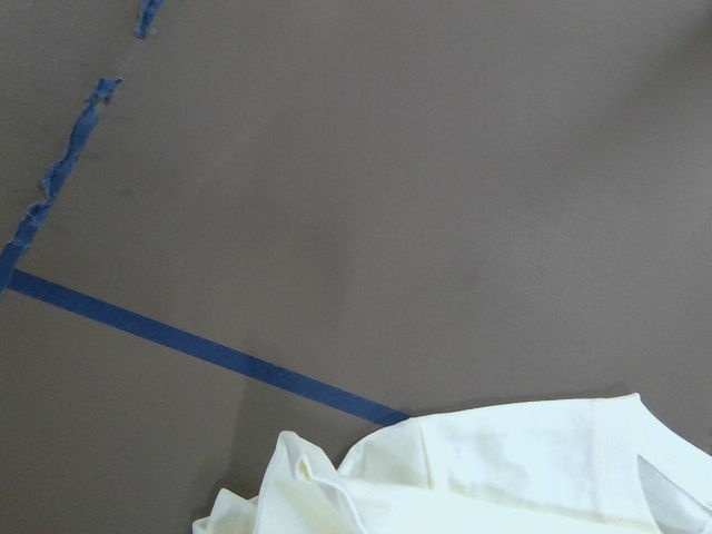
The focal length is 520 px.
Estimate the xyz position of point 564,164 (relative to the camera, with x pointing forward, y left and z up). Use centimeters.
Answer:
(32.0, -12.9, 6.6)

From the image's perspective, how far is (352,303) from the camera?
0.278 metres

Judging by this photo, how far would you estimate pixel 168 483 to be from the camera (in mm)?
244

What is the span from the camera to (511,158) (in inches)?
12.35

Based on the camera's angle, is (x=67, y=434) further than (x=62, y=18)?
No

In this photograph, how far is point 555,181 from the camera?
0.316 m

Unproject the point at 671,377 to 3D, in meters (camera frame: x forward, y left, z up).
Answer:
(0.306, -0.187, -0.064)

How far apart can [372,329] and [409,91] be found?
0.144 metres

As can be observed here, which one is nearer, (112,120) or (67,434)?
(67,434)

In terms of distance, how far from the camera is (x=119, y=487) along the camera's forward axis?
0.787 feet

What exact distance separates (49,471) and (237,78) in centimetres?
22.0

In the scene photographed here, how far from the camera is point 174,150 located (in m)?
0.276

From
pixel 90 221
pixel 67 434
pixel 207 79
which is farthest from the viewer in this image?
pixel 207 79

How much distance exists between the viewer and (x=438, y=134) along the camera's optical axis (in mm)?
308

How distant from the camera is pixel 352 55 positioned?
0.307m

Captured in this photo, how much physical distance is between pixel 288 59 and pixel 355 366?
0.179 m

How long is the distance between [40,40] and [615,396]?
1.223ft

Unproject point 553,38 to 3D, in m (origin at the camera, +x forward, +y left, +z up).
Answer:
(0.337, -0.129, 0.151)

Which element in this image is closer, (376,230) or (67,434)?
(67,434)

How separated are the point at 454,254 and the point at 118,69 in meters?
0.210

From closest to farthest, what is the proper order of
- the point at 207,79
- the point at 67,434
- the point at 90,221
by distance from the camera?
the point at 67,434
the point at 90,221
the point at 207,79

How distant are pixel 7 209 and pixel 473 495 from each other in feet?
0.897

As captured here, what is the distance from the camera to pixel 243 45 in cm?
29.5
